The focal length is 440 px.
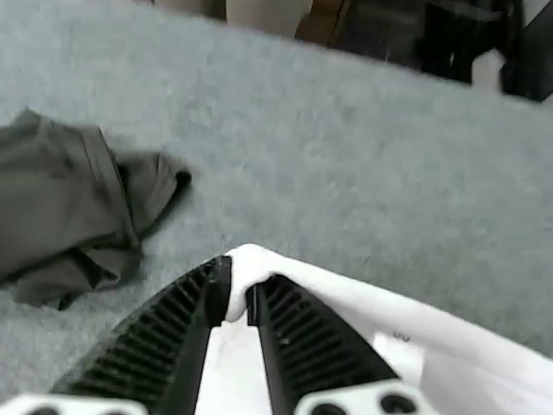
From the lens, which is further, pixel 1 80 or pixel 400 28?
pixel 400 28

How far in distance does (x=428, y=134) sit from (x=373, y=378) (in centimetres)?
35.8

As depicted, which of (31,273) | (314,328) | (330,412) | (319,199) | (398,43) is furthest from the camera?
(398,43)

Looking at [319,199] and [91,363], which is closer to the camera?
[91,363]

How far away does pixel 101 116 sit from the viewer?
379 millimetres

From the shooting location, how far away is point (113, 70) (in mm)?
403

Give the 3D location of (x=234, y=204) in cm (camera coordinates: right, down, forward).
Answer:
(-3.4, -0.3, 35.6)

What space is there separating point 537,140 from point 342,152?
0.601 feet

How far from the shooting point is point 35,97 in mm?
382

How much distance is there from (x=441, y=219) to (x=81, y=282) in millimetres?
282

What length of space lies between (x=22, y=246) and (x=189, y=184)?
0.132m

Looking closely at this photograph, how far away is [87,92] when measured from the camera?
390mm

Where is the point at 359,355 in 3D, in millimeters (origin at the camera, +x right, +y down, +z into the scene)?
(17, 30, 91)

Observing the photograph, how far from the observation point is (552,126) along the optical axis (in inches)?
16.67

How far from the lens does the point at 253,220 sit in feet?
1.154

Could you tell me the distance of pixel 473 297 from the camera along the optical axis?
13.61 inches

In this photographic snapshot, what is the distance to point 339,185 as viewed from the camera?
375 mm

